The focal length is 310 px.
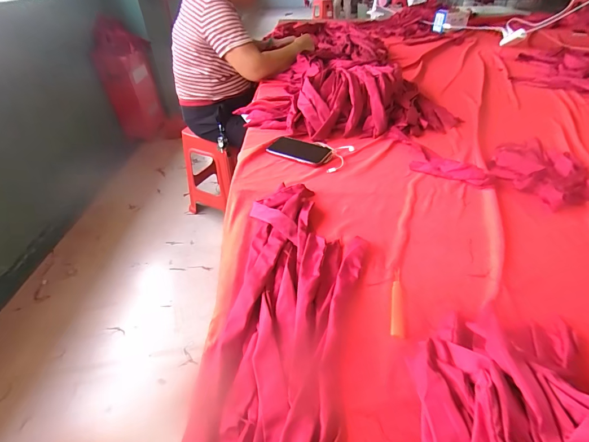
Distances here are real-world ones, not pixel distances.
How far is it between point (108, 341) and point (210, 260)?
21.75 inches

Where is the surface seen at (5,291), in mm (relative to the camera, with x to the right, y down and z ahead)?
(-1379, 336, 1501)

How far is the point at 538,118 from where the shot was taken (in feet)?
3.222

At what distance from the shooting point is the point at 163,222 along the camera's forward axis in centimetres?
188.9

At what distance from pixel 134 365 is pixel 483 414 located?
123.3 cm

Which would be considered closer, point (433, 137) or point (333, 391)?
point (333, 391)

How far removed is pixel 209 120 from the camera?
1.454m

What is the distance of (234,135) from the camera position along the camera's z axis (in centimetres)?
143.4

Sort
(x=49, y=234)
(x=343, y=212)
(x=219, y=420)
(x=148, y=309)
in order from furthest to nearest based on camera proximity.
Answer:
(x=49, y=234) > (x=148, y=309) > (x=343, y=212) > (x=219, y=420)

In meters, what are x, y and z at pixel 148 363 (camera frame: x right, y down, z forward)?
(-0.550, 0.538, 1.180)

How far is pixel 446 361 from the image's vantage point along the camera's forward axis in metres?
0.352

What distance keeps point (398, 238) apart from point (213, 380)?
37.1 centimetres

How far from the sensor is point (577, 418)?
28.9 cm

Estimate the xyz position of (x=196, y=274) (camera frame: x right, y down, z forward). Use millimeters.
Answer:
(-489, 266, 1568)

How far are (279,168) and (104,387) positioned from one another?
106.7 cm

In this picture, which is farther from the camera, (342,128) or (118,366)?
(118,366)

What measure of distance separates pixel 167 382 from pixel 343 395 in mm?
1045

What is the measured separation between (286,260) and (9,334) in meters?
1.552

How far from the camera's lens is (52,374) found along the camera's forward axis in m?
1.206

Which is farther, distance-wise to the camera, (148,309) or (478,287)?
(148,309)

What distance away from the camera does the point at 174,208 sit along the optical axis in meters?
1.974

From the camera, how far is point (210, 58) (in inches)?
51.12

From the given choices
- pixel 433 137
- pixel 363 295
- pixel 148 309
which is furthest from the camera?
pixel 148 309
